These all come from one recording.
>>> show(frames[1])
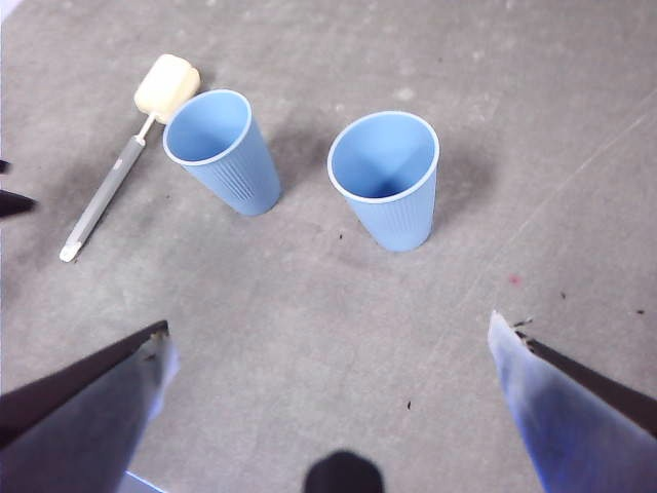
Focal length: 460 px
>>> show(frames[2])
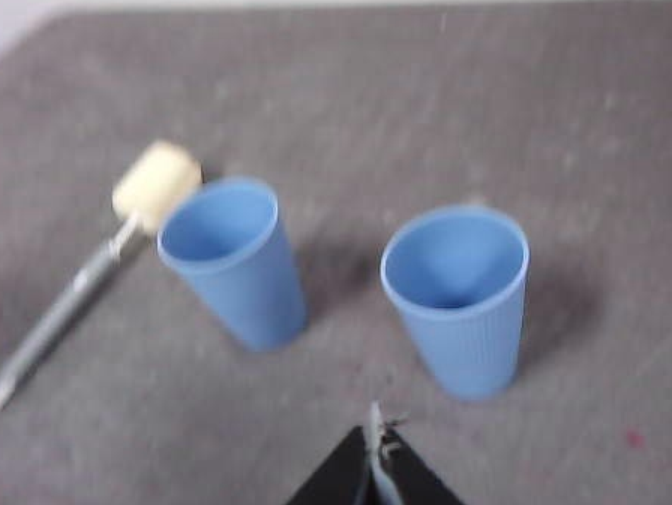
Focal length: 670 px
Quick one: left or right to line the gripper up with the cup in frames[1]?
Left
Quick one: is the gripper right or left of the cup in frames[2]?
Left
